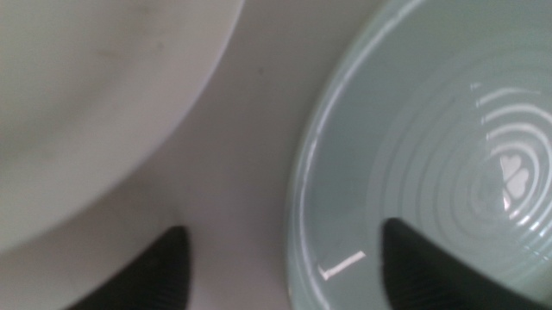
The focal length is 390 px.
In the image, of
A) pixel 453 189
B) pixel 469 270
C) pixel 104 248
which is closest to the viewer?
pixel 469 270

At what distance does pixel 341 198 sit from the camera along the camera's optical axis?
0.416 feet

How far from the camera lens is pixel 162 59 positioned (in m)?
0.100

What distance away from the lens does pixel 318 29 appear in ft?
0.357

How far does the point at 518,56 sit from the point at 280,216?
9.6 cm

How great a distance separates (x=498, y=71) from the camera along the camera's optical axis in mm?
130

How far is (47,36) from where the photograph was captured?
92 mm

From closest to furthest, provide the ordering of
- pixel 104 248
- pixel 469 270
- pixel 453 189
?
pixel 469 270, pixel 104 248, pixel 453 189

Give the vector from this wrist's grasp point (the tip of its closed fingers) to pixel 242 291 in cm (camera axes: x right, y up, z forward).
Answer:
(-1.6, -1.4, 0.6)

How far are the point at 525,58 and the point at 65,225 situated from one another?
15.1 cm

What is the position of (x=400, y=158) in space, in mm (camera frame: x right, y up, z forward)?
(40, 0, 129)

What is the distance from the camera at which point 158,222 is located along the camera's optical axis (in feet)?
0.364

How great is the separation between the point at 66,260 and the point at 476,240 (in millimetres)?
139

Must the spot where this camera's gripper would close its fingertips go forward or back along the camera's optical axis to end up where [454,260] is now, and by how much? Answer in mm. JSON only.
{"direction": "back", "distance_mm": 30}

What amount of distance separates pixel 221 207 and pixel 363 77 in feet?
0.189

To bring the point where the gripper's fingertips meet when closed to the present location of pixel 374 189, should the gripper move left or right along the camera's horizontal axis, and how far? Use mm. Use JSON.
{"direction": "right", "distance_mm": 28}

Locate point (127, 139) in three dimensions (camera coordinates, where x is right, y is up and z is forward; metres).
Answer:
(-0.040, 0.005, 0.102)

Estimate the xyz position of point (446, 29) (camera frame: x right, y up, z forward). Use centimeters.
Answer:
(5.1, 3.9, 12.1)

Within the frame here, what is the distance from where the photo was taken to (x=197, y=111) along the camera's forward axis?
0.346 feet

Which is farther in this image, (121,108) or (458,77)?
(458,77)

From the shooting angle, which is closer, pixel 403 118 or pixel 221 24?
pixel 221 24

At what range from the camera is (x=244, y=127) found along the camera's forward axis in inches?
4.33

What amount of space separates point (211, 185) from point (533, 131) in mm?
116

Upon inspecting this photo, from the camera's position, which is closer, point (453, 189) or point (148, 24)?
point (148, 24)

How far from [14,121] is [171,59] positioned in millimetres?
40

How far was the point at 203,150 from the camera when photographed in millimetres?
109

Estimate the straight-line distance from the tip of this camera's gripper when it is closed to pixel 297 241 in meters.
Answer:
0.008
